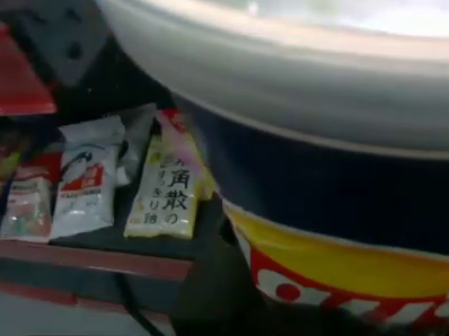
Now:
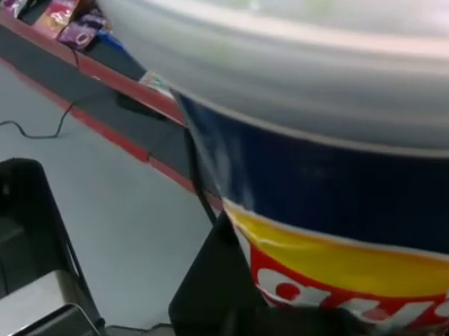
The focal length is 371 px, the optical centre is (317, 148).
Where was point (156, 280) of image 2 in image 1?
out of view
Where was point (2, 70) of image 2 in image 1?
out of view
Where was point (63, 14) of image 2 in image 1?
out of view
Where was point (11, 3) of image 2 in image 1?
out of view
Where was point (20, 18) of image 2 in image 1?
out of view
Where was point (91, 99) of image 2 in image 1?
out of view
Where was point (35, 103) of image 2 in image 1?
out of view
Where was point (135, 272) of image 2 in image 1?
out of view
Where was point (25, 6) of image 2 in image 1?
out of view
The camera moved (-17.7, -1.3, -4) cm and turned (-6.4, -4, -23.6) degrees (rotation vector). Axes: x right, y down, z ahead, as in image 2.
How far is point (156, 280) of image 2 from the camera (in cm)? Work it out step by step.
In image 1: out of view, so can't triangulate
Depth: about 105.5 cm
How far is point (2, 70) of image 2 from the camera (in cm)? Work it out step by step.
In image 1: out of view, so can't triangulate
Depth: about 162.1 cm
